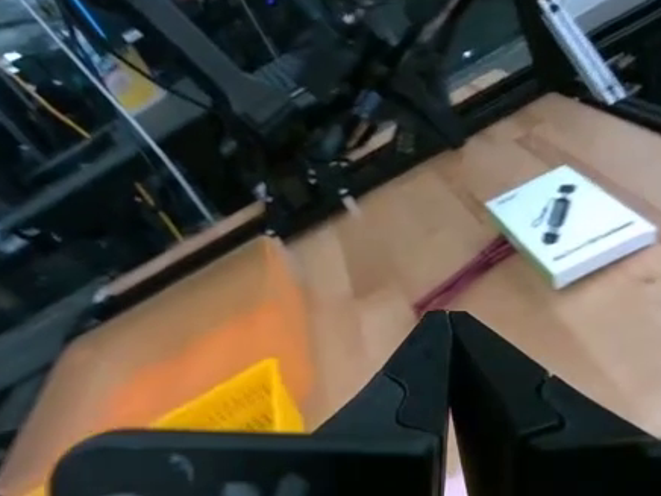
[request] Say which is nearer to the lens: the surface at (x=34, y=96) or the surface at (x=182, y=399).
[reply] surface at (x=182, y=399)
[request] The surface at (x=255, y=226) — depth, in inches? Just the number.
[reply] 27.5
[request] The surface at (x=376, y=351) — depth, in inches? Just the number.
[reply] 15.5
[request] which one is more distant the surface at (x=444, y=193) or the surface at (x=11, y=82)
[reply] surface at (x=11, y=82)
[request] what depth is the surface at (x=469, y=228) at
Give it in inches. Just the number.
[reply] 18.0
